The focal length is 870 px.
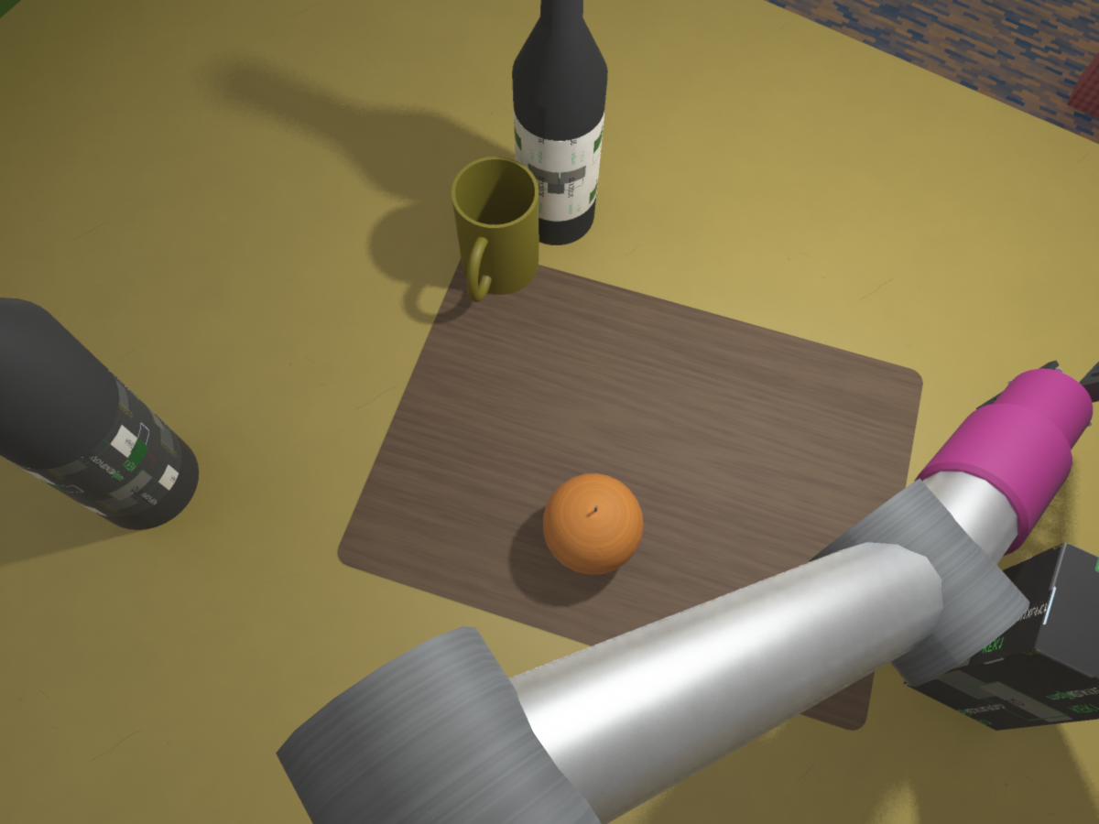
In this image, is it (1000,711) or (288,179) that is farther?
(288,179)

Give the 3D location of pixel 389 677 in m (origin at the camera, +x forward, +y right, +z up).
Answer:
(0.274, -0.050, -0.083)

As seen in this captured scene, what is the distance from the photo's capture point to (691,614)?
378 millimetres

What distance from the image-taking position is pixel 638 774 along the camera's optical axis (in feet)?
1.027

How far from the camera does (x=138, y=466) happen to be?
0.652m

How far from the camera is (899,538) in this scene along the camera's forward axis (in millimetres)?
470

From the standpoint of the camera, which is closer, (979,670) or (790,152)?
(979,670)

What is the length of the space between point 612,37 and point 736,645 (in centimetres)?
77.7

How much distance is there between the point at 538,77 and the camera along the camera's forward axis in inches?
26.14

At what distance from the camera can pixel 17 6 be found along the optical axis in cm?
96.2

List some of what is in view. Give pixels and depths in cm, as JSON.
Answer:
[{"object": "mug", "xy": [499, 245], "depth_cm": 75.0}]

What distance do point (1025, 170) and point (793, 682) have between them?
28.92 inches

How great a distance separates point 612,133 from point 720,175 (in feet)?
0.393

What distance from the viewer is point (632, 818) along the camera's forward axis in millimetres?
652

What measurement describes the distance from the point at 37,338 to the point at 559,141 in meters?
0.406

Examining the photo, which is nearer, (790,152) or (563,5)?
(563,5)

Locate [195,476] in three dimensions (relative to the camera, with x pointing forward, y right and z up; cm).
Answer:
(74.5, -30.2, -5.5)

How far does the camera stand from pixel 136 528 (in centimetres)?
73.0
